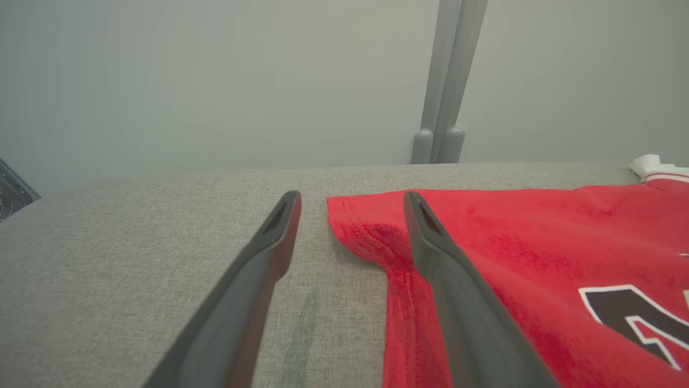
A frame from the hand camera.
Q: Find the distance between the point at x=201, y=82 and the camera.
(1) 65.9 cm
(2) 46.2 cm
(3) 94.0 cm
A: (2)
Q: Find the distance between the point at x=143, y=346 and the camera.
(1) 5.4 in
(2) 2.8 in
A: (1)
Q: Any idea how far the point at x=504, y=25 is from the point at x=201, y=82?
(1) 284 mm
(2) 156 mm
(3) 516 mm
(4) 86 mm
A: (3)
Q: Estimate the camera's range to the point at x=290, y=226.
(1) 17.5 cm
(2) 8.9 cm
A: (2)
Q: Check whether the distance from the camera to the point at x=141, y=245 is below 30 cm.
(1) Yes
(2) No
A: (1)
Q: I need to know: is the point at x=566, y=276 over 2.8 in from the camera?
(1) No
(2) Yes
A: (2)
